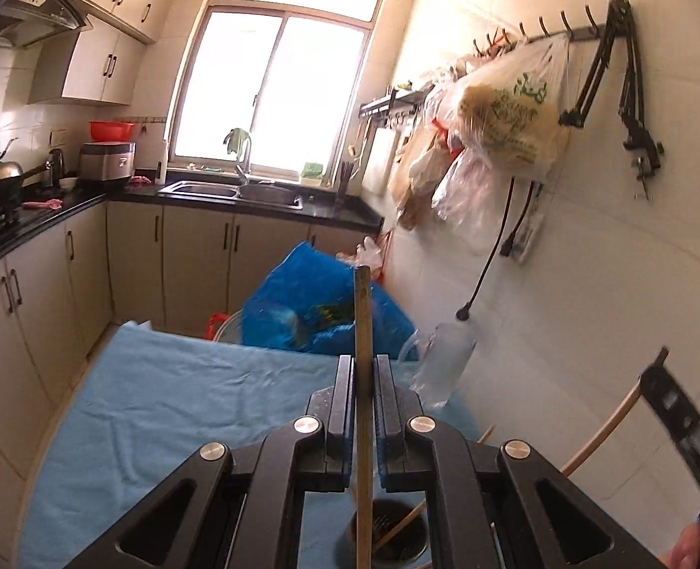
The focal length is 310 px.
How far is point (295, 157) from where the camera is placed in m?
1.861

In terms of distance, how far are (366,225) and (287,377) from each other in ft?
3.503

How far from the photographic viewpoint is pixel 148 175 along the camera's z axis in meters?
1.519

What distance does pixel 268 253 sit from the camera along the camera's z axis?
1444 millimetres

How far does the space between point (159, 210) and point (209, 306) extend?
567 mm

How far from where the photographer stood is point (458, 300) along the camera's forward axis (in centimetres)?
80.8

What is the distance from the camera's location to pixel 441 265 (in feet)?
3.006

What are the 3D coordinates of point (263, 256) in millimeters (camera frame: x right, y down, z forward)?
(-422, -135, 1445)

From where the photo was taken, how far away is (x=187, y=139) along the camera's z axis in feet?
5.466

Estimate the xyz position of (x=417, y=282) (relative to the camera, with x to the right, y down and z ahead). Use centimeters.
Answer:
(23.6, -0.7, 106.0)

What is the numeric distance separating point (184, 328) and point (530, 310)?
1635 mm

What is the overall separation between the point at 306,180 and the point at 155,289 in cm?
114.4

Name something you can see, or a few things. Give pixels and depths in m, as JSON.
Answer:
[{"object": "holder", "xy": [390, 539], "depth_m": 0.238}, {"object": "wooden chopstick", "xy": [362, 400], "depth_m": 0.111}, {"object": "blue-covered bench", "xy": [167, 400], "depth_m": 0.395}]

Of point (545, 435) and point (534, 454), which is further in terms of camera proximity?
point (545, 435)

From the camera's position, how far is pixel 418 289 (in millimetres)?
1043

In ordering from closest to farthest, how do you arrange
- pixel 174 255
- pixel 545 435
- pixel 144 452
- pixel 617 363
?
pixel 144 452 < pixel 617 363 < pixel 545 435 < pixel 174 255

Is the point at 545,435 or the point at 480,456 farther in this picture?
the point at 545,435

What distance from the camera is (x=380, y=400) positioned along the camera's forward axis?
91 millimetres
